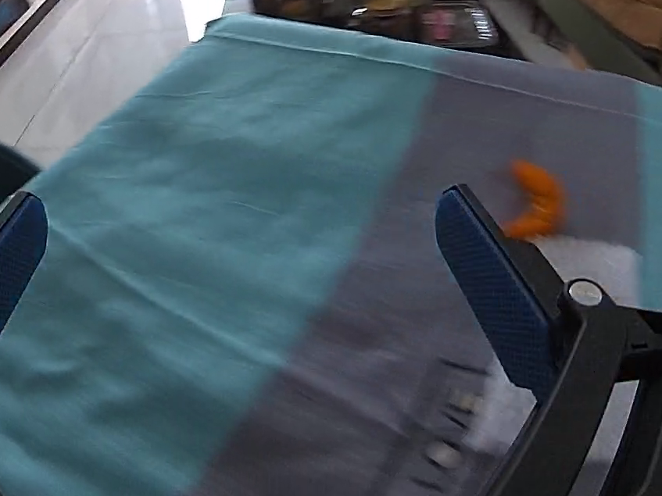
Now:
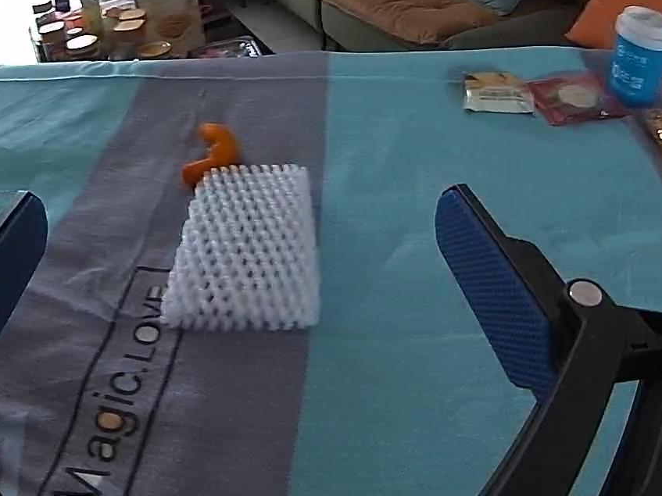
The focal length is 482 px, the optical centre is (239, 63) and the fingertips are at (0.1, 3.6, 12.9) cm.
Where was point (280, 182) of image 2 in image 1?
[608, 268]
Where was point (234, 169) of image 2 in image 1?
[562, 242]
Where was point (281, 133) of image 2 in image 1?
[600, 193]
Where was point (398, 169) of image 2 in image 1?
out of view
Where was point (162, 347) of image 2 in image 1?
[460, 474]
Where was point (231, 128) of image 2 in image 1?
[546, 171]
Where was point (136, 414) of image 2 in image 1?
out of view
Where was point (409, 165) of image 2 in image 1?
out of view
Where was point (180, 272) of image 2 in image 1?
[502, 381]
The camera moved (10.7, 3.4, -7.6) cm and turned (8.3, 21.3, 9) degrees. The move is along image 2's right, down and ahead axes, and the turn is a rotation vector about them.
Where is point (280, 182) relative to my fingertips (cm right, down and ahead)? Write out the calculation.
In image 1: (608, 268)
Lens distortion: too large to triangulate
Depth ≈ 29.9 cm
Right of the camera ≈ 2.6 cm
Down from the camera ≈ 7.6 cm
From the fingertips = (right, down, depth) - fingertips = (2.6, 7.6, 29.9) - (0.1, 3.6, 12.9) = (2.5, 4.0, 17.0) cm
Would closing now pinch that exact spot? no
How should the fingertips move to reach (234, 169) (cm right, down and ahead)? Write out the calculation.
In image 1: (562, 242)
Lens distortion: too large to triangulate
Depth ≈ 31.8 cm
Right of the camera ≈ -0.3 cm
Down from the camera ≈ 7.2 cm
From the fingertips = (right, down, depth) - fingertips = (-0.3, 7.2, 31.8) - (0.1, 3.6, 12.9) = (-0.4, 3.6, 18.9) cm
Would closing now pinch that exact spot? no
